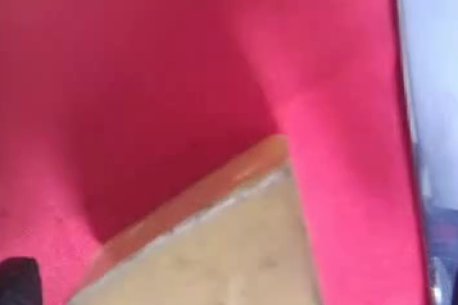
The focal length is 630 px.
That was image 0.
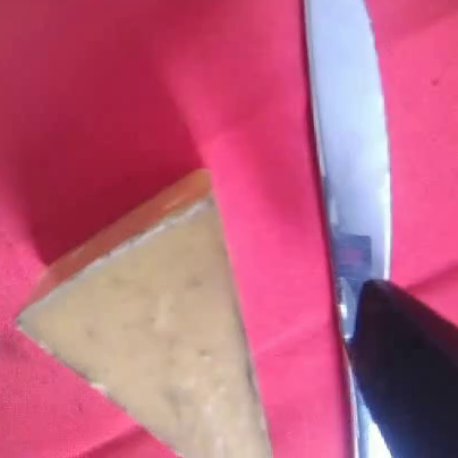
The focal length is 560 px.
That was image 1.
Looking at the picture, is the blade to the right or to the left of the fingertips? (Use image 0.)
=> Right.
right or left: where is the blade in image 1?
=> Right.
